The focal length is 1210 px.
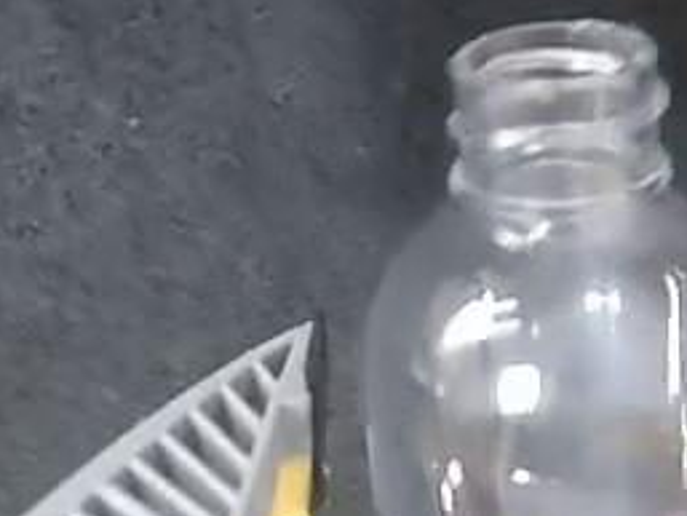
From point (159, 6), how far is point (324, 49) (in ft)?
0.066

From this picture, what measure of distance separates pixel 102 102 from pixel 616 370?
0.241ft

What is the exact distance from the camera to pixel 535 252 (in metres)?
0.110

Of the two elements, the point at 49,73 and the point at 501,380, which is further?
the point at 49,73

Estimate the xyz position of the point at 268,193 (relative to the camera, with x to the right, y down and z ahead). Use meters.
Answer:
(-0.009, -0.008, 0.149)

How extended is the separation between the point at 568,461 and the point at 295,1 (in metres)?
0.061

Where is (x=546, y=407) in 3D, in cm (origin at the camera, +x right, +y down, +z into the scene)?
(1.8, 1.3, 10.8)

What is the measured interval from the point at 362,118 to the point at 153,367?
1.84 inches

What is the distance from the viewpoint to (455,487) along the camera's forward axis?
11.1cm

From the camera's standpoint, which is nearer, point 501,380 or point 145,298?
point 501,380

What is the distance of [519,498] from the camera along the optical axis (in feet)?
0.358

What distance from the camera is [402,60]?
0.138 metres

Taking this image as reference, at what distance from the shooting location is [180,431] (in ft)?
0.372

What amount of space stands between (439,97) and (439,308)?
35 mm

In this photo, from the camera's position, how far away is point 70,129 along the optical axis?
0.152 metres

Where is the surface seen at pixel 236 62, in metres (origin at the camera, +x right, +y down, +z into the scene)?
(-0.012, -0.023, 0.143)

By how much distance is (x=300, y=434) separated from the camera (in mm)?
118

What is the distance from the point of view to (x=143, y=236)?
15.6cm

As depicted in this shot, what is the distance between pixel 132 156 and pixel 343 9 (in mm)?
34

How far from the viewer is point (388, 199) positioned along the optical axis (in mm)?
146

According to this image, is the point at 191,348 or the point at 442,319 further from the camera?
the point at 191,348
